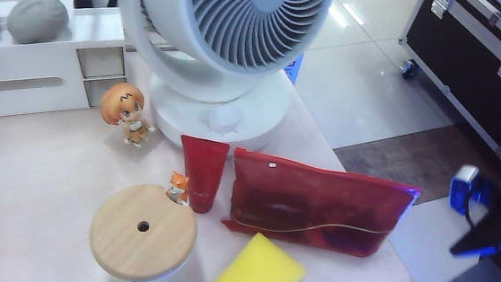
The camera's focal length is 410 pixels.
To swap the red pouch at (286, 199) and the wooden lid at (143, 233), which way should someone at the camera slide the red pouch, right or left?
left
Turning the image 90 degrees counterclockwise, in which half would the wooden lid land, top or bottom?
bottom
